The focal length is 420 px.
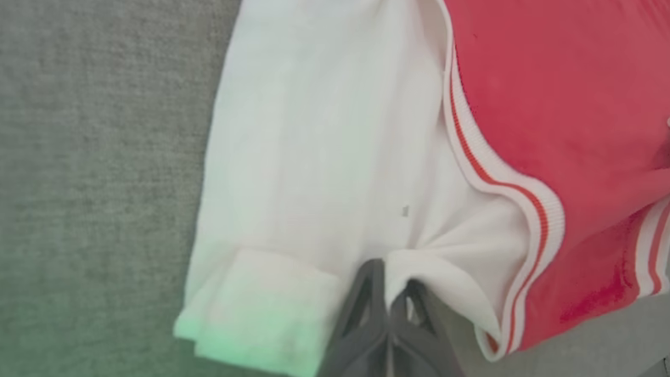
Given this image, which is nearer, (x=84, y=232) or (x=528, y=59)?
(x=84, y=232)

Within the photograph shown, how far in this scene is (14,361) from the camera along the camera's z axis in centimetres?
8.7

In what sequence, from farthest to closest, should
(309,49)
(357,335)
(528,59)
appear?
(528,59) > (309,49) > (357,335)

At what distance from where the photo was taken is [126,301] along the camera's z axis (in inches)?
3.82

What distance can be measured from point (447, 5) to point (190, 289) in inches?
4.99

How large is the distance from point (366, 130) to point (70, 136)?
6.8 cm

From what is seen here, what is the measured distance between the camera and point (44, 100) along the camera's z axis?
96 millimetres

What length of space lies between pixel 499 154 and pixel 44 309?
13.0 centimetres

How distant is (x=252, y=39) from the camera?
11.5 centimetres

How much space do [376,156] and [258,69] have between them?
0.038m

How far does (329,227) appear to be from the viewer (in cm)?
10.5

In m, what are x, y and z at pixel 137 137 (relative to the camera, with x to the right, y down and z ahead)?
(-0.045, -0.012, 0.103)

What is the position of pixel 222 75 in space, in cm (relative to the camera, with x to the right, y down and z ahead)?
(-2.8, -2.8, 11.2)

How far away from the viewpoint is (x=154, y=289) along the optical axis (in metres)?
0.100

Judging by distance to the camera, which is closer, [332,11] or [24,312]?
[24,312]

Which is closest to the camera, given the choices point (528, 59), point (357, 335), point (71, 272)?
point (357, 335)

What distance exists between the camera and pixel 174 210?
0.104 metres

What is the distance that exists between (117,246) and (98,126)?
0.089 feet

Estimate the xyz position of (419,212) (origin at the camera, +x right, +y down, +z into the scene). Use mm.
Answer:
(24, 7, 118)

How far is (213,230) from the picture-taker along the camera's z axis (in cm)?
10.4

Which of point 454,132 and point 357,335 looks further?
point 454,132

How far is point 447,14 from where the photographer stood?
141mm

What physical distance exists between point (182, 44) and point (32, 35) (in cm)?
3.0
